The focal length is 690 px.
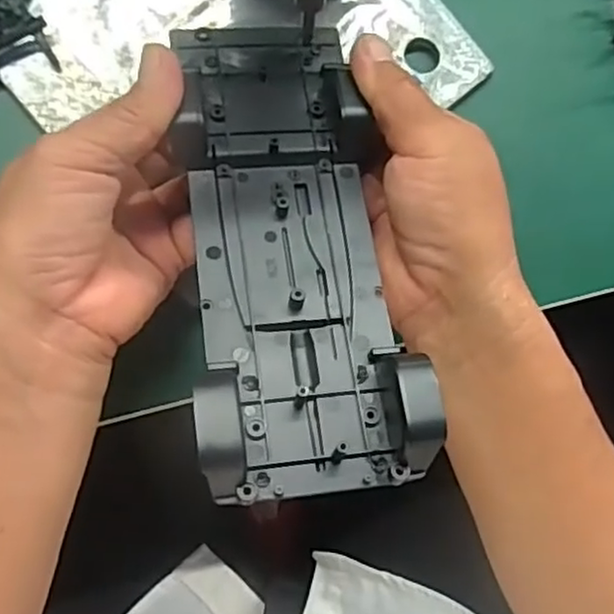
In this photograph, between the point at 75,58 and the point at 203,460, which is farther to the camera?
the point at 75,58

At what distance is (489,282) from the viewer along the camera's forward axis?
255 mm

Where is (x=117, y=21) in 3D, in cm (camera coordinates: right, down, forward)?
(-9.1, -13.6, 34.2)

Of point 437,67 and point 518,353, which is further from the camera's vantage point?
point 437,67

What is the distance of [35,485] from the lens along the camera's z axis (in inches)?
10.16

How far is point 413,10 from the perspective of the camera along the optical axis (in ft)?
1.169

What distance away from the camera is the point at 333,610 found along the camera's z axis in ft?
1.614

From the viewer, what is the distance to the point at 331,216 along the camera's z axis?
272mm

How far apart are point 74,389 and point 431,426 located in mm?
130

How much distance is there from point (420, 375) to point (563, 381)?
0.251 feet

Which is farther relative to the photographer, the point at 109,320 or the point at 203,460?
the point at 109,320

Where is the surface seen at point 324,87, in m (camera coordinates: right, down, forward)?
(0.007, -0.091, 0.291)

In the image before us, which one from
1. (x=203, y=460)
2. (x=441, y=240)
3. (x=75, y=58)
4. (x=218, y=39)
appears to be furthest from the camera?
(x=75, y=58)

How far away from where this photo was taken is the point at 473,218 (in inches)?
9.96

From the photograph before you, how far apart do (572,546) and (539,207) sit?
0.182 meters

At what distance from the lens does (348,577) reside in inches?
19.48

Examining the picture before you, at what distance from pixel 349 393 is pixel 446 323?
0.053 meters

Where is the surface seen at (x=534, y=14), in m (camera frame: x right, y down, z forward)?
(0.124, -0.158, 0.379)

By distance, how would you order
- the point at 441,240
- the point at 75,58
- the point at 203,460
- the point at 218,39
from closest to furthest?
the point at 203,460 < the point at 441,240 < the point at 218,39 < the point at 75,58

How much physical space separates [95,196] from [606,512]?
0.765ft

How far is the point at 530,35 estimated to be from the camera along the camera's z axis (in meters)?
0.378

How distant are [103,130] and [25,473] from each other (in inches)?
5.00

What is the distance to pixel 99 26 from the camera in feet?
1.117
